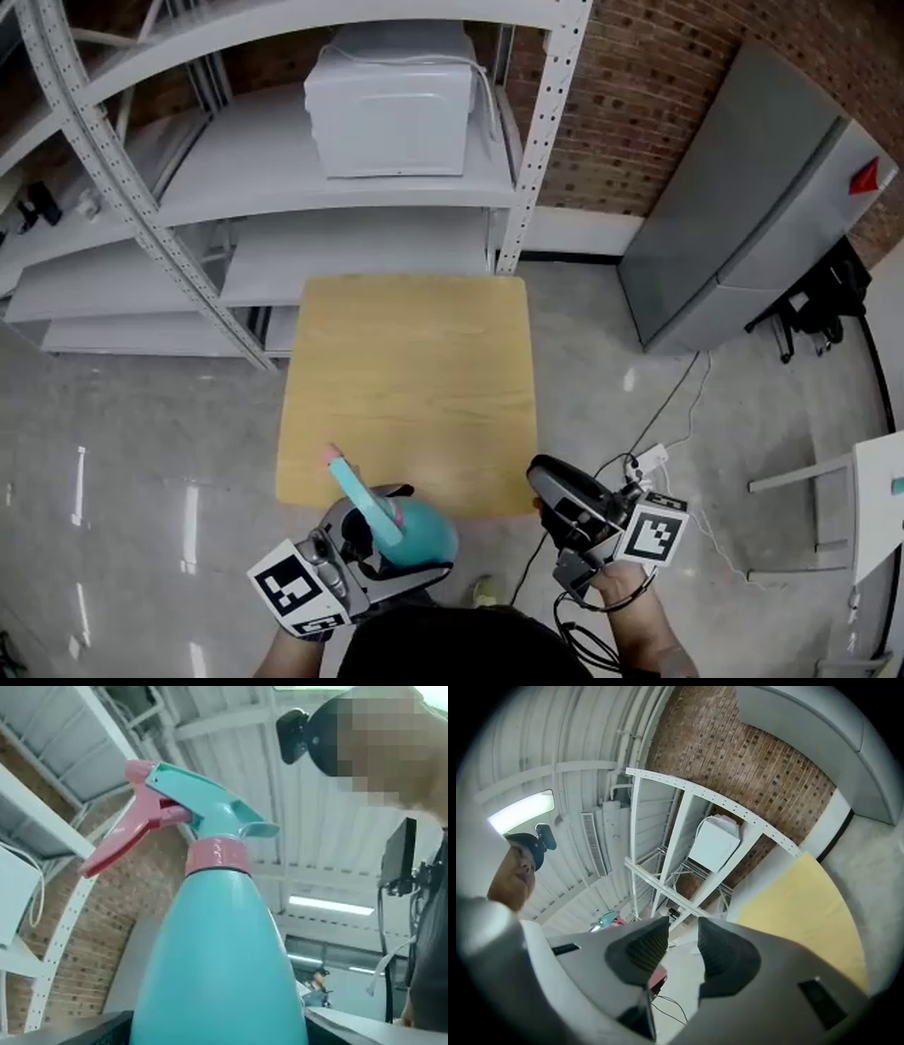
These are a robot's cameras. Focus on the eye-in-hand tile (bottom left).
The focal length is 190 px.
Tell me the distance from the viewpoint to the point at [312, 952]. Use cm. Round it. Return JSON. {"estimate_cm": 362}
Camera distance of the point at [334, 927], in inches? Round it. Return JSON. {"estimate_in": 145}
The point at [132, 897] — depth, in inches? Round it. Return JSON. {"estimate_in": 61}
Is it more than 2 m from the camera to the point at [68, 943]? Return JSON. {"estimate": false}
